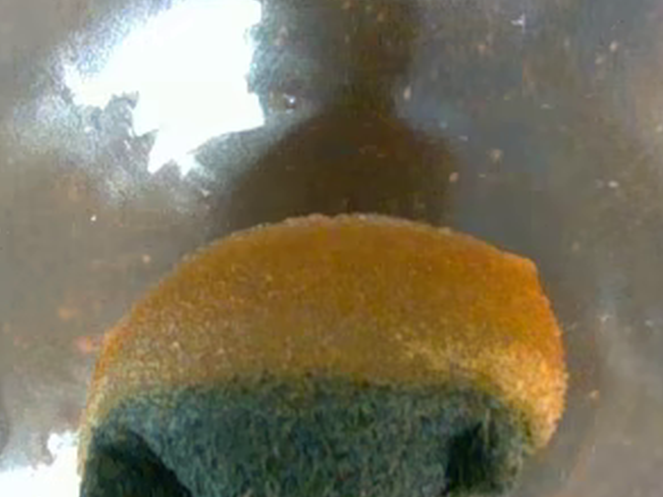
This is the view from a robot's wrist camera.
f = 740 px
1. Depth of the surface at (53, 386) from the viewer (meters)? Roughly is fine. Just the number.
0.16
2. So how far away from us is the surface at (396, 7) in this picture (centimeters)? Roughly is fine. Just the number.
14
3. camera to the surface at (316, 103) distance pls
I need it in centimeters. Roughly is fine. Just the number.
14
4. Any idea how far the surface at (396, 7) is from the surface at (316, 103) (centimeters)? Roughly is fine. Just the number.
2
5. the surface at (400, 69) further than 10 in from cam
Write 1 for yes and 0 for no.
0
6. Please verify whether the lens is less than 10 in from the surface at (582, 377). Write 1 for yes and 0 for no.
1
